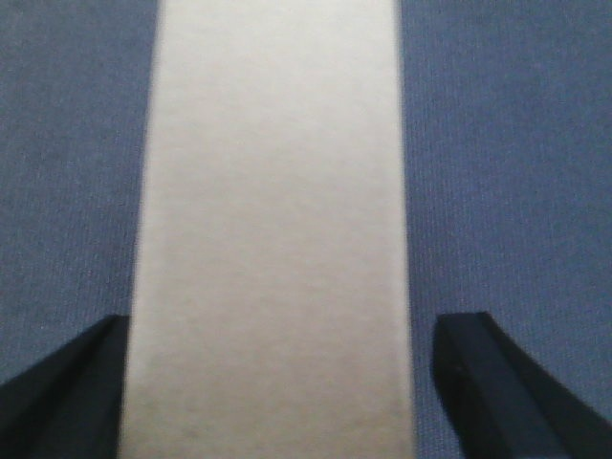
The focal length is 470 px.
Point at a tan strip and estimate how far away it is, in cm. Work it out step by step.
Location: (269, 348)
Endpoints: (141, 229), (404, 229)
Apparent size = 404 - 141 = 263 px
True size ≈ 4.7 cm
Depth = focal length × true size / apparent size = 470 × 4.7 / 263 = 8.4 cm
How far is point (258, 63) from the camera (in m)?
0.091
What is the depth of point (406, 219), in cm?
21.7
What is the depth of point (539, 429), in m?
0.067
